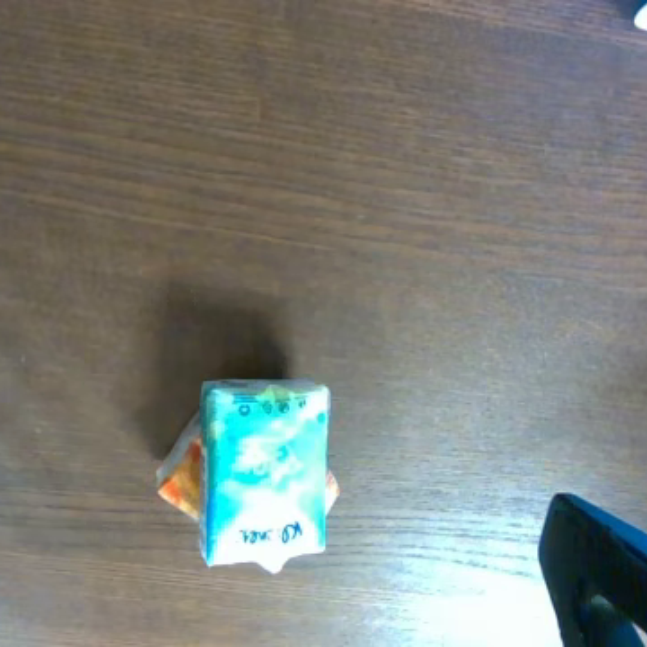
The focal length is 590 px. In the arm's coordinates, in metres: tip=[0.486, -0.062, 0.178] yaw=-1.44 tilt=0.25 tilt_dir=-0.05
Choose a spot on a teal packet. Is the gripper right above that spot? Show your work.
Teal packet: pixel (263, 414)
Spot straight below the gripper: (238, 315)
Gap right in the image ≈ 0.010 m
Gap up in the image ≈ -0.032 m
Image right, in the arm's axes = (cos(yaw), sin(yaw)) = (cos(-1.44), sin(-1.44)) = (0.130, -0.991)
Image up, in the arm's axes = (-sin(yaw), cos(yaw)) = (0.991, 0.130)
Move = gap right * image right + gap up * image up = 0.010 * (0.130, -0.991) + (-0.032) * (0.991, 0.130) = (-0.030, -0.014) m
New position = tip + move = (0.486, -0.062) + (-0.030, -0.014) = (0.456, -0.076) m
Distance to move = sqrt((-0.030)^2 + (-0.014)^2) = 0.033 m
Lined up (within 0.02 m)? 0.033 >= 0.02, so no
